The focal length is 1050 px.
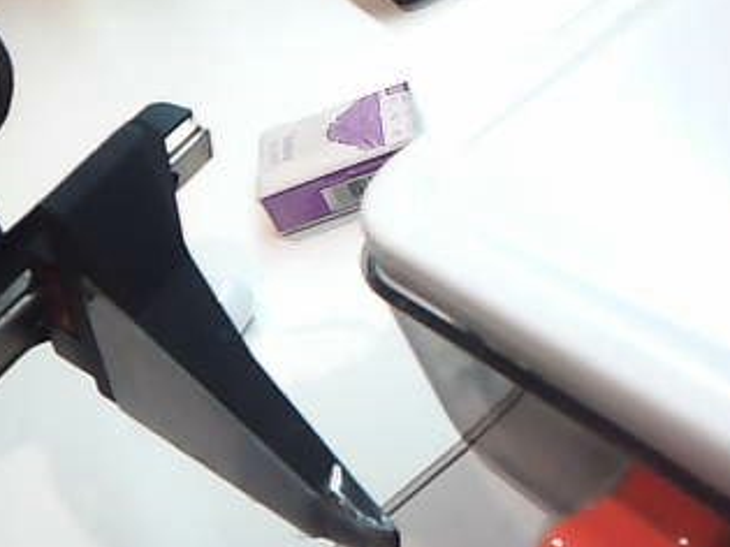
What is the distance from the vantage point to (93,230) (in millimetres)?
179

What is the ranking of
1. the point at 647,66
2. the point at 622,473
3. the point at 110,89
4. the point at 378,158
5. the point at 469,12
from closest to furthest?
1. the point at 622,473
2. the point at 647,66
3. the point at 378,158
4. the point at 469,12
5. the point at 110,89

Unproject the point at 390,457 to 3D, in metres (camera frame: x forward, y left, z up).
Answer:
(0.352, -0.008, -0.060)

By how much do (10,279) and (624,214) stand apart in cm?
11.3

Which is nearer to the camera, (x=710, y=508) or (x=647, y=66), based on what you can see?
(x=710, y=508)

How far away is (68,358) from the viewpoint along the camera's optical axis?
21.1cm

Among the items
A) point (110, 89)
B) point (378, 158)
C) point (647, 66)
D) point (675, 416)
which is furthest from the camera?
point (110, 89)

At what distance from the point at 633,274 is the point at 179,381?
0.252 feet

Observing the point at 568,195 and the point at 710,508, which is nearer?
the point at 710,508

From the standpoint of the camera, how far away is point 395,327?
15.68 inches

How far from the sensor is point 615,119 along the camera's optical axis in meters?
0.17

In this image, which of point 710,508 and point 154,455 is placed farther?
point 154,455

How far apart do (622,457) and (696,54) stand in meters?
0.07

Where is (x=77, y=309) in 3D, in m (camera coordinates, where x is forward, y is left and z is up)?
(0.190, 0.053, -0.007)

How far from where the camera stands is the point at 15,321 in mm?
199

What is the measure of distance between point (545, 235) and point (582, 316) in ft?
0.06

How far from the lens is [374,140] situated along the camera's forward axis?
44.7cm

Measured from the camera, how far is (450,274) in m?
0.16

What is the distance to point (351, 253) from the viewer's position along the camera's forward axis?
0.44 meters

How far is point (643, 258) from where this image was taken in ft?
0.48

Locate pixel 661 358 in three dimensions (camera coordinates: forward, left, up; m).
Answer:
(0.132, -0.035, -0.010)

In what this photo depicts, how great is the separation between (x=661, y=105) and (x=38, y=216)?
10.4cm

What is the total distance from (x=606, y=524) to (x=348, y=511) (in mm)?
48
